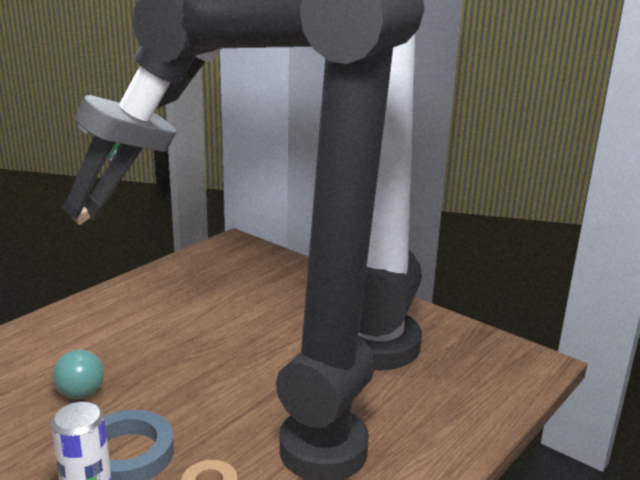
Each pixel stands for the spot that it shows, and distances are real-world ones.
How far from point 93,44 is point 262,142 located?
238.3 cm

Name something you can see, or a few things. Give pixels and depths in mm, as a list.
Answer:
- ball (78, 374): 986 mm

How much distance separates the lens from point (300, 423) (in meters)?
0.901

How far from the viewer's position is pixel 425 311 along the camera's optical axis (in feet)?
4.150

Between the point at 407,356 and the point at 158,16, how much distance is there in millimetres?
584

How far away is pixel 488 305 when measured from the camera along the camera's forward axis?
9.948 ft

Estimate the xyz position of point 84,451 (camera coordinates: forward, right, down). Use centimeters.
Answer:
(77.1, -24.3, 21.8)

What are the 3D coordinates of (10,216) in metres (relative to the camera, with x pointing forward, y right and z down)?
(3.719, -1.538, -0.117)

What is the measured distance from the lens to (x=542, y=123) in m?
3.653

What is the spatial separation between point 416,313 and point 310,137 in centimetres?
80.5

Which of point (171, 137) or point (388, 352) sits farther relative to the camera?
point (388, 352)

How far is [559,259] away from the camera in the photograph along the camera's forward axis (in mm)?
3441

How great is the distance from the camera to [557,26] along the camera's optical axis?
3.461 metres

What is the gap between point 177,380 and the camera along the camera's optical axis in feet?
3.502

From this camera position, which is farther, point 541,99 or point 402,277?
point 541,99

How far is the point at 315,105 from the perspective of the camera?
1916mm

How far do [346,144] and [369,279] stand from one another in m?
0.363

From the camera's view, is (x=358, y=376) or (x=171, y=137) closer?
(x=358, y=376)
